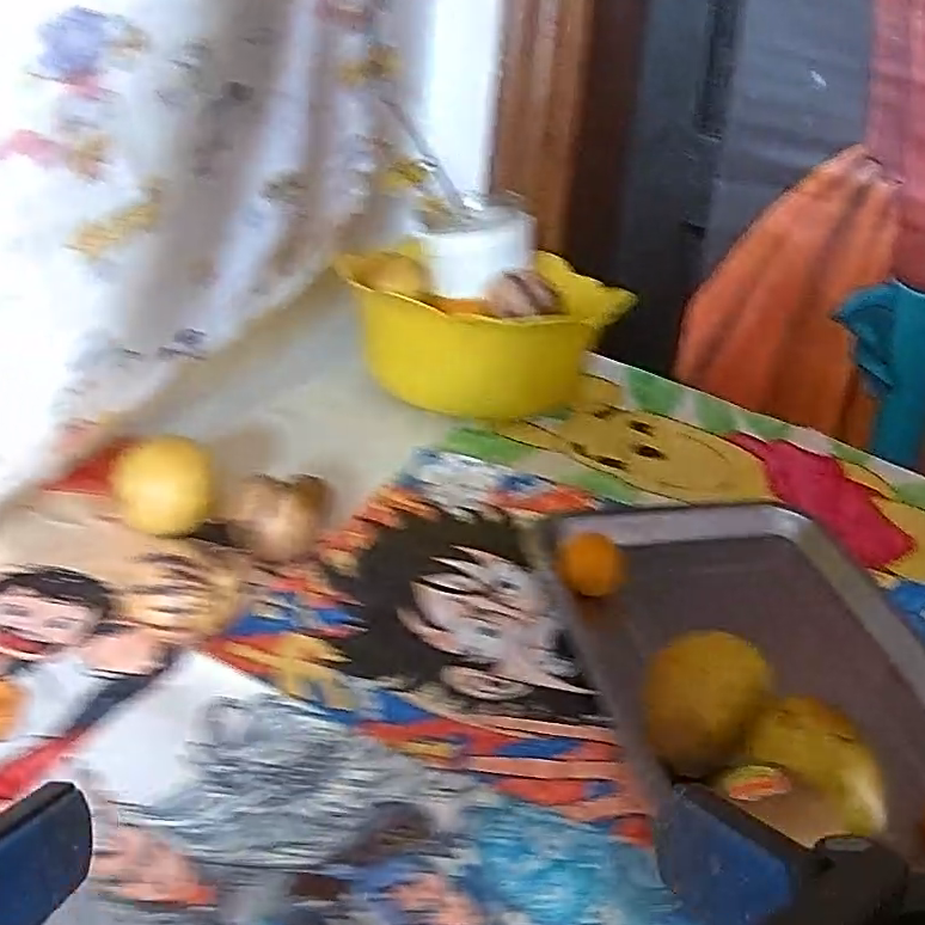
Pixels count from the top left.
**Is the yellow round fruit at pixel (163, 477) less broad than 2 centimeters? (Y/N)**
N

**Tell me the move, in the camera's own directions (left/right, up/down, forward/back), that brings the yellow bowl at pixel (455, 363) to where the yellow round fruit at pixel (163, 477) is. Roughly is fine.**
17 centimeters left, 9 centimeters down, 13 centimeters back

